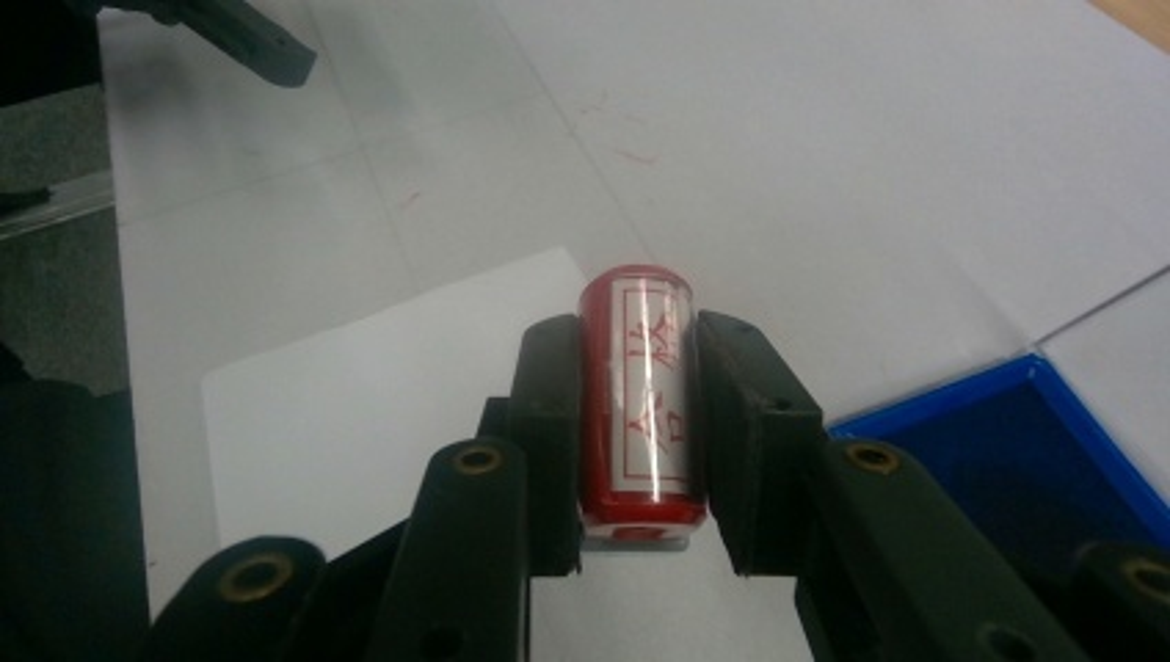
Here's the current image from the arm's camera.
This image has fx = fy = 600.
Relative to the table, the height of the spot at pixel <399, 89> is 0 inches.
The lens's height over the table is 8 inches.
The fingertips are 4 inches off the table.
